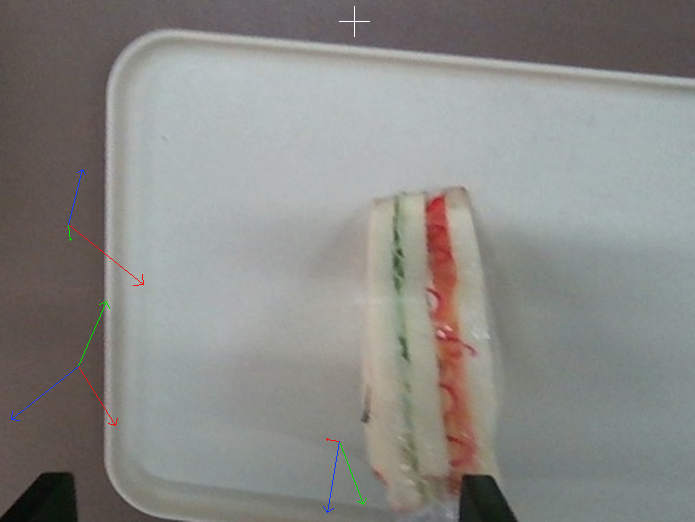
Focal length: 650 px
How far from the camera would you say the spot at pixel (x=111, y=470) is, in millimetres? 363 mm
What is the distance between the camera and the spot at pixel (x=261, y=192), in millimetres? 330 mm
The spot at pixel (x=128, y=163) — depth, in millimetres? 330 mm
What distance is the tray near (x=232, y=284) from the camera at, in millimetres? 343 mm
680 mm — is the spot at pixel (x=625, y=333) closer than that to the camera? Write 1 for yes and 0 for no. 1
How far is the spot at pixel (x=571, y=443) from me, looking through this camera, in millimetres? 351 mm
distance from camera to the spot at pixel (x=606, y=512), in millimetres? 360 mm
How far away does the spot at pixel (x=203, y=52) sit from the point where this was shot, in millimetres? 315 mm
